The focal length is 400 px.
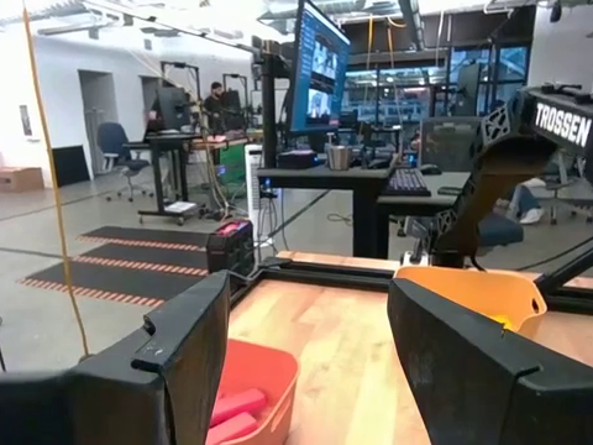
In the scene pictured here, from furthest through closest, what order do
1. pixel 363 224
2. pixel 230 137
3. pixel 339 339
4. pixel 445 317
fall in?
pixel 230 137 > pixel 363 224 > pixel 339 339 > pixel 445 317

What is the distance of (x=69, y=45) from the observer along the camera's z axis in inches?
213.34

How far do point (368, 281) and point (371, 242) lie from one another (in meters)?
0.590

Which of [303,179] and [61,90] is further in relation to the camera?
[61,90]

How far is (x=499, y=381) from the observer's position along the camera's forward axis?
0.064 metres

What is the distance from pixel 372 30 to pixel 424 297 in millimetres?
5857

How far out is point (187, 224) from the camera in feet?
14.275

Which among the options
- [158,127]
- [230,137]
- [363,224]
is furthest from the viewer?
[230,137]

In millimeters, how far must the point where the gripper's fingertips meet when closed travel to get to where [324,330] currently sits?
566

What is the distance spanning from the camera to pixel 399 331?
0.323 feet

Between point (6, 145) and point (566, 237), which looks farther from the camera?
point (6, 145)

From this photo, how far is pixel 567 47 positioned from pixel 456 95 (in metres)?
3.052

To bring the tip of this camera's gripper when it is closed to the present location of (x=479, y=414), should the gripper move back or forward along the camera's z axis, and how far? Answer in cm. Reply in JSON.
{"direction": "back", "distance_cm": 4.1}

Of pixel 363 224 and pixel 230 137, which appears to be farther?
pixel 230 137

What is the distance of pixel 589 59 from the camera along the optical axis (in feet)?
17.573

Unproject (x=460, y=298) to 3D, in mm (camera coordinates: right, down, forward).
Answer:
(273, 127, 676)

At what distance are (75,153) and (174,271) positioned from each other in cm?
377.4

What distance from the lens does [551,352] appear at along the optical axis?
0.223ft

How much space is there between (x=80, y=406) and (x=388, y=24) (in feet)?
19.616

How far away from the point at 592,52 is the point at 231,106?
4757mm

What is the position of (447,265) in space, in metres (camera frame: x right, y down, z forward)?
(0.284, 0.080, 0.760)

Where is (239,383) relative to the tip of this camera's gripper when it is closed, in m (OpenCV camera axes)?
(-0.075, 0.174, 0.367)

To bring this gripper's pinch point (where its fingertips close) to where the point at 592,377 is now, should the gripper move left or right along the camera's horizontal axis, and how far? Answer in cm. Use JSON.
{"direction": "right", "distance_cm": 3.8}

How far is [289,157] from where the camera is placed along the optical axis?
56.68 inches

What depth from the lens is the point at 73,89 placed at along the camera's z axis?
556.8 centimetres

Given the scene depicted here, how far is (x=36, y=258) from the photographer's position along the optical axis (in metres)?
3.433

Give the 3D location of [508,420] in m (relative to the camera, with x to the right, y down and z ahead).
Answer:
(0.033, 0.031, 0.062)
